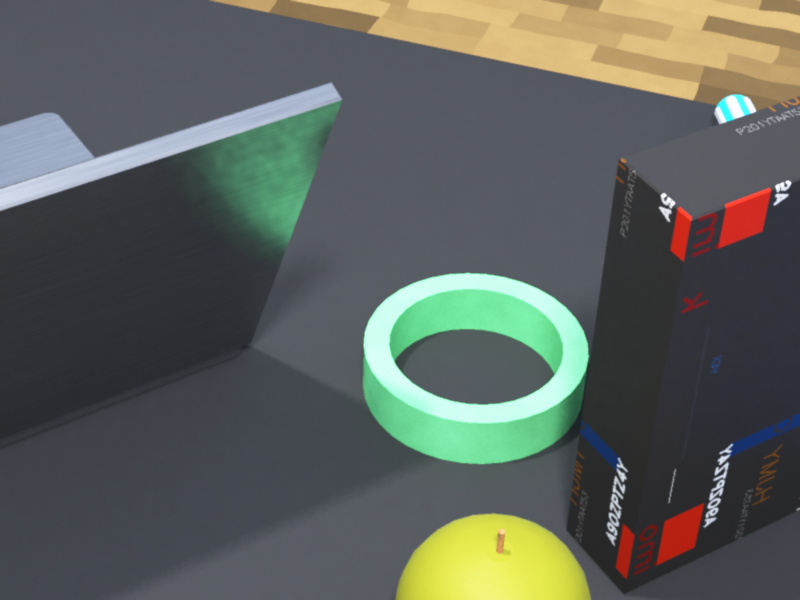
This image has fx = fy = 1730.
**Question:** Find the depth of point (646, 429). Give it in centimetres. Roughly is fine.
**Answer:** The depth is 62 centimetres.

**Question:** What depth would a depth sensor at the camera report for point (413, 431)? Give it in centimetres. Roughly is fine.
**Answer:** 73 centimetres or so.

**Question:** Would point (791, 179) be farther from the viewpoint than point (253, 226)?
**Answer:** No

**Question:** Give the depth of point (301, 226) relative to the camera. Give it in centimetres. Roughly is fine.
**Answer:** 85 centimetres, roughly.

